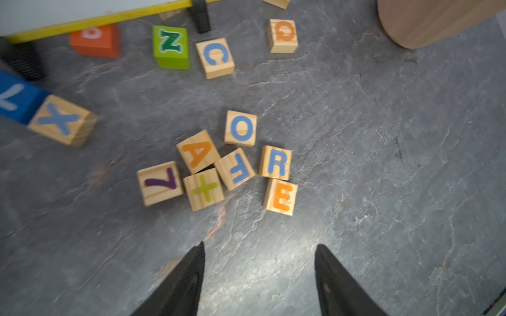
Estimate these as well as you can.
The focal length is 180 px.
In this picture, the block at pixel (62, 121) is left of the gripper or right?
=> Left.
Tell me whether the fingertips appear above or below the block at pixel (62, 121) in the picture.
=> Below.
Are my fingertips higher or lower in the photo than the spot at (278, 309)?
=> Higher.
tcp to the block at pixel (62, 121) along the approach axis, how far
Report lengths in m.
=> 0.075 meters.
